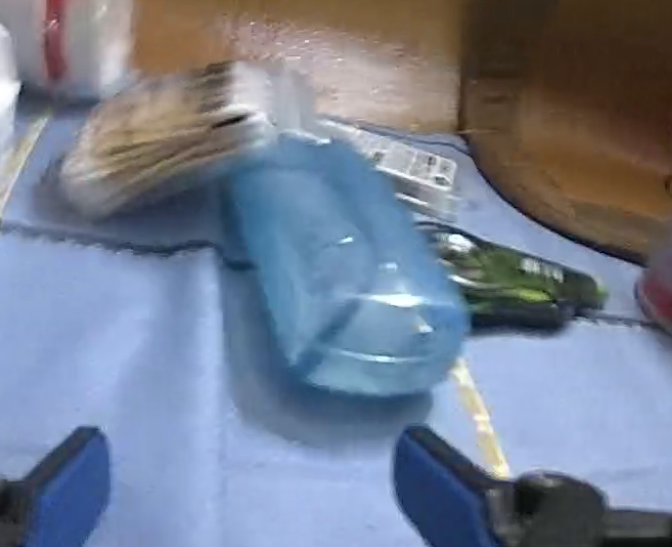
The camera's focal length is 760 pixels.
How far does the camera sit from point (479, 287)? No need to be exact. 0.25m
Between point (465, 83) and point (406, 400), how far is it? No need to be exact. 0.29m
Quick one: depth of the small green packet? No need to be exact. 0.27m
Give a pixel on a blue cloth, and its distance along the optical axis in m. (205, 340), 0.21m
